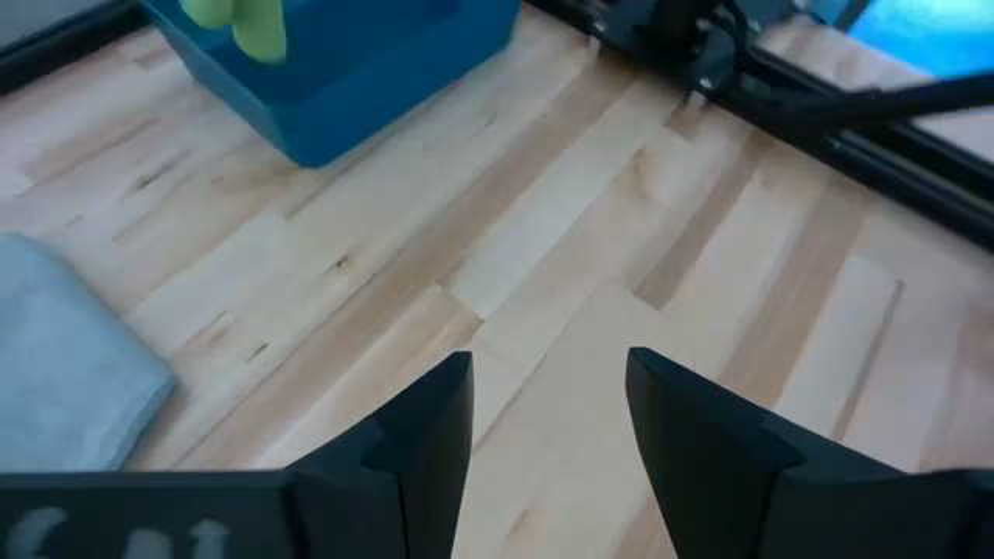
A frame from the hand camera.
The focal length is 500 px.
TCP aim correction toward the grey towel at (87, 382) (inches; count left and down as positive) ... 9.4, 3.5
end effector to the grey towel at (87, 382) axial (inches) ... 5.5
